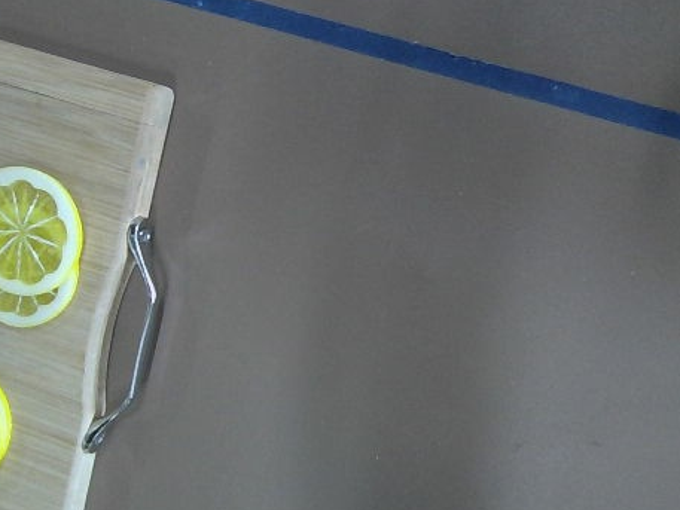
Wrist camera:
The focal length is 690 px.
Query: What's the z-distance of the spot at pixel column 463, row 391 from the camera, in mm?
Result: It's 303 mm away.
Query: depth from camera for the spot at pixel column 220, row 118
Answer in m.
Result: It's roughly 0.317 m from the lens.
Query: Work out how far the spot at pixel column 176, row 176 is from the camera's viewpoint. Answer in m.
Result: It's about 0.326 m away.
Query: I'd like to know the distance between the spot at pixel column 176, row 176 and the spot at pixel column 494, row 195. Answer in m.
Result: About 0.147 m, straight-line.
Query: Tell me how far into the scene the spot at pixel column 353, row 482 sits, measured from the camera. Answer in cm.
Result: About 32.2 cm from the camera.
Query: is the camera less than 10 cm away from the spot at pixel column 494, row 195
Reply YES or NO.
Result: NO
